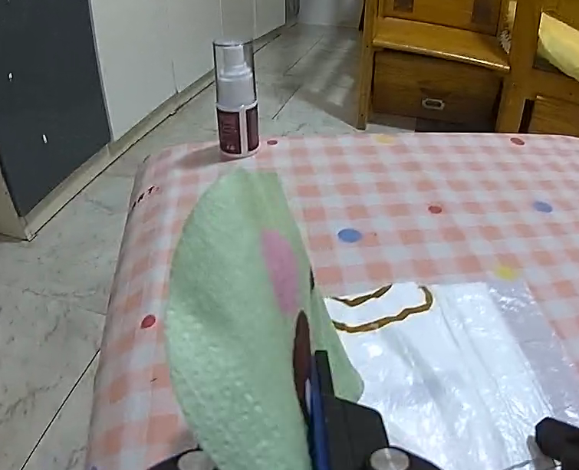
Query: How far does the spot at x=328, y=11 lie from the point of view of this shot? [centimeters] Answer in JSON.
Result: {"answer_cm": 251.6}
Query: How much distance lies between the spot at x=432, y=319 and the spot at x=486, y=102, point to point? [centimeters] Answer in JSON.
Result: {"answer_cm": 130.5}
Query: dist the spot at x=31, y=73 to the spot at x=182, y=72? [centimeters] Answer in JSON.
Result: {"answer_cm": 69.4}
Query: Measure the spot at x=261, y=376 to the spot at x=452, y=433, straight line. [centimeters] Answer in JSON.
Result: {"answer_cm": 14.7}
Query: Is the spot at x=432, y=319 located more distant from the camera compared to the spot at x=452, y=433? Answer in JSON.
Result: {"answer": true}
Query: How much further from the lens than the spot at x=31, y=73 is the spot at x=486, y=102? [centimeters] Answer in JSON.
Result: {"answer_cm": 47.1}
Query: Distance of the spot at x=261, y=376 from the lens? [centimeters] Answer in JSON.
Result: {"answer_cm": 7.1}
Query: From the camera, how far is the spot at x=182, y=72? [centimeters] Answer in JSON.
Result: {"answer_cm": 150.0}
